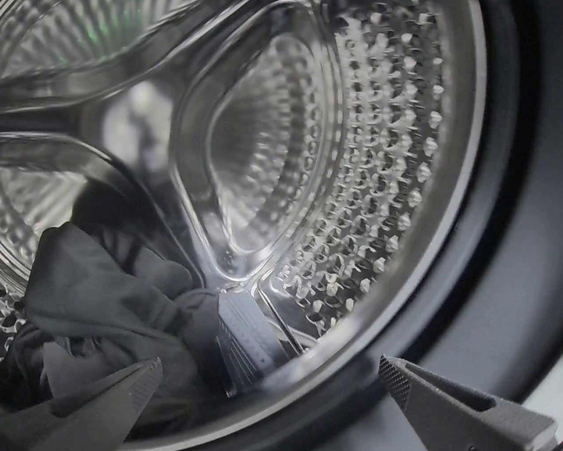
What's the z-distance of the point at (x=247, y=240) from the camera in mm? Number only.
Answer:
324
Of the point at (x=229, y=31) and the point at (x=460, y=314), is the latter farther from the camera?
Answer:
No
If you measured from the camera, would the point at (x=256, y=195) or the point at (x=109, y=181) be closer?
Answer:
point at (x=109, y=181)
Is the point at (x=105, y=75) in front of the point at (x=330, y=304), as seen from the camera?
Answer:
Yes
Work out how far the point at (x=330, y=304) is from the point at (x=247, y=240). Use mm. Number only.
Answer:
145
